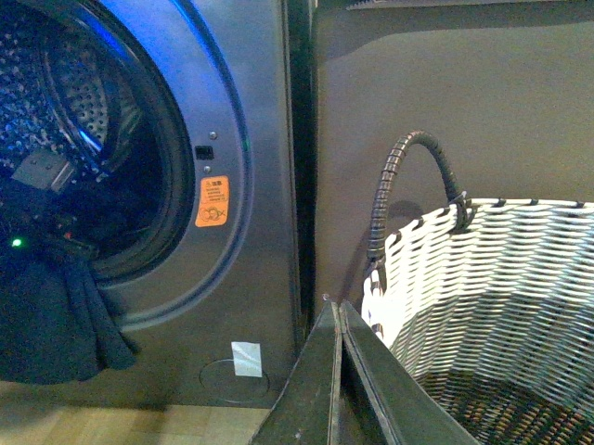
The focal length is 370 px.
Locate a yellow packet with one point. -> I can't find the yellow packet in this picture.
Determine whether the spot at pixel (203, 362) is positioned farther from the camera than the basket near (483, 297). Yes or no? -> yes
